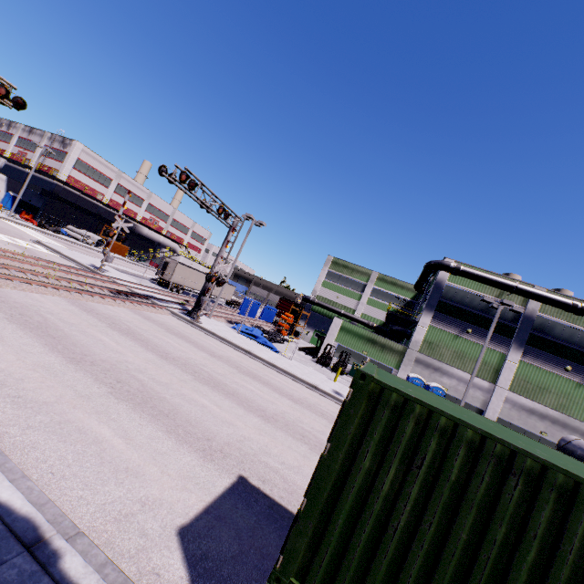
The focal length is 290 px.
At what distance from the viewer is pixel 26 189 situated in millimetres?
49844

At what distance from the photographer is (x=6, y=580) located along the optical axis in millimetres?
2947

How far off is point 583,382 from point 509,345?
598 centimetres

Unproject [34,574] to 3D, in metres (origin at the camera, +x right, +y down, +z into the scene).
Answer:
(-2.73, 2.99, 3.09)

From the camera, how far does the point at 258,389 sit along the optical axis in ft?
44.1

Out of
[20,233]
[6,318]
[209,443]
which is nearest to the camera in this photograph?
[209,443]

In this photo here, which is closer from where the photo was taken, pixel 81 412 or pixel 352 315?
pixel 81 412

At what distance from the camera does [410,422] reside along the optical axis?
299cm

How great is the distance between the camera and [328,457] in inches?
122

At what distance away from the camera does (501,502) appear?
265 cm

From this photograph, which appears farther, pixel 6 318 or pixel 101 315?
pixel 101 315

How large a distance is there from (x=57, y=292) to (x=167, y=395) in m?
9.93

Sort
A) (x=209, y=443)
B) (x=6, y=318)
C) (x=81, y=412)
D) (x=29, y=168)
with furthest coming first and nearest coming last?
(x=29, y=168) > (x=6, y=318) > (x=209, y=443) > (x=81, y=412)

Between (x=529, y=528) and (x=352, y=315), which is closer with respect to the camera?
(x=529, y=528)

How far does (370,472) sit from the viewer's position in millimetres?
3029

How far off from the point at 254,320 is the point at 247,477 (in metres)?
36.6

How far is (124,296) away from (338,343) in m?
20.8

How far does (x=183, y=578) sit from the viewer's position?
396 cm

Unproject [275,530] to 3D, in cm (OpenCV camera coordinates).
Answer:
(-32, 450, 551)

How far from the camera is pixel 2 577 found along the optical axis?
9.71ft

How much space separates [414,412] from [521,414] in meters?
31.3

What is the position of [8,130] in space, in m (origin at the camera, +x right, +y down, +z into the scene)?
(-52.94, -30.09, 54.56)

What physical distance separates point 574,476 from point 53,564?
17.5 feet
